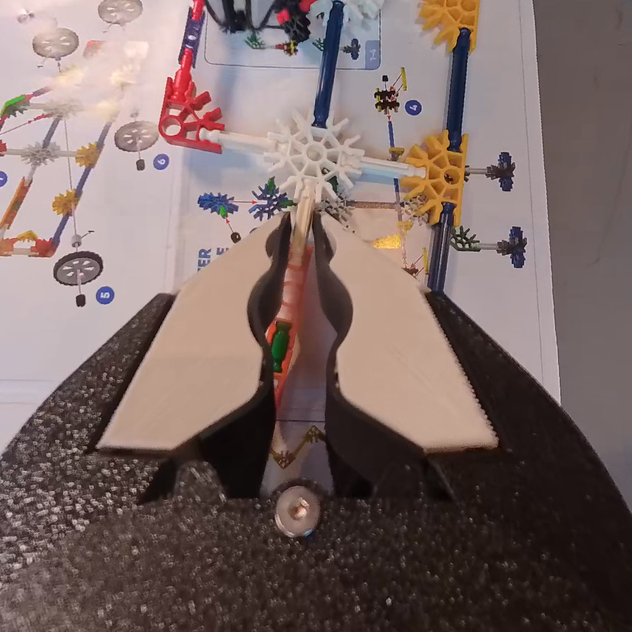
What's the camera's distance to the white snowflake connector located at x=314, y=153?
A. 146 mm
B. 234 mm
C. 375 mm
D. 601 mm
A. 146 mm
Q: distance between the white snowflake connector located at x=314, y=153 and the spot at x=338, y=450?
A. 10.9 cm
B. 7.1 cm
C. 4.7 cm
A. 10.9 cm
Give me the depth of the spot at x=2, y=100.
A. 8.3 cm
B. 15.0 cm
B. 15.0 cm
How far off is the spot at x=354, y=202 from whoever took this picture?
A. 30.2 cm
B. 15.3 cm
B. 15.3 cm
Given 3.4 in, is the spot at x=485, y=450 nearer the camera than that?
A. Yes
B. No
A. Yes
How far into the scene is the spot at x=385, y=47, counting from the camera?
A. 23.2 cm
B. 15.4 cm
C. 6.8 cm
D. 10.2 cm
B. 15.4 cm
